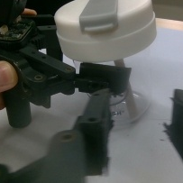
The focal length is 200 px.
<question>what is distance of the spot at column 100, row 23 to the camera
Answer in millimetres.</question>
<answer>Approximately 128 mm</answer>
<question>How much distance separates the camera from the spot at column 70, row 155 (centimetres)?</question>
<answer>Approximately 6.2 cm</answer>
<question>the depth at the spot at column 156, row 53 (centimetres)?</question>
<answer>Approximately 30.3 cm</answer>
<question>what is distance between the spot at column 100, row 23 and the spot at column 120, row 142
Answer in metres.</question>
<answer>Approximately 0.113 m</answer>
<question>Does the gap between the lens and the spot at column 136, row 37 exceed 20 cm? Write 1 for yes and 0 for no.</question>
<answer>0</answer>
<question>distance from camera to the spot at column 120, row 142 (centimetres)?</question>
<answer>Approximately 18.8 cm</answer>
